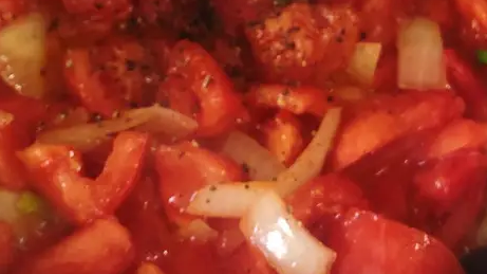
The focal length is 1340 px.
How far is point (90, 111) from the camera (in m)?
0.405
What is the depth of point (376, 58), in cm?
42.0
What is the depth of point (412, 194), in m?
0.404
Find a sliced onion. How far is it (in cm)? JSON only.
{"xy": [122, 123], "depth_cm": 40.0}
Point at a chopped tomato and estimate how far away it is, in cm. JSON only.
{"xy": [391, 265], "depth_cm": 37.8}
